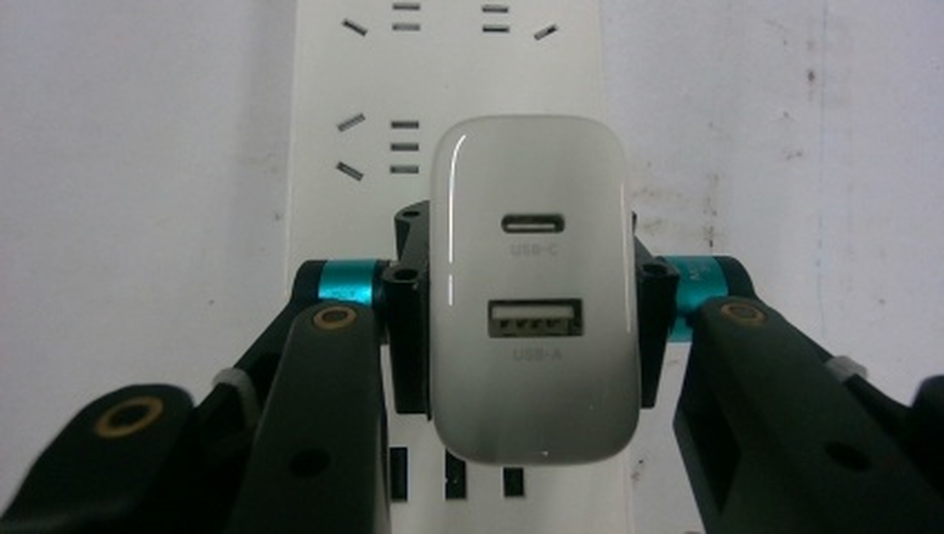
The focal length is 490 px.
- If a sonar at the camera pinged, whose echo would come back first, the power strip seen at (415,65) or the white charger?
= the white charger
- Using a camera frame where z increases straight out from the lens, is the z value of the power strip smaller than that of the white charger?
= no
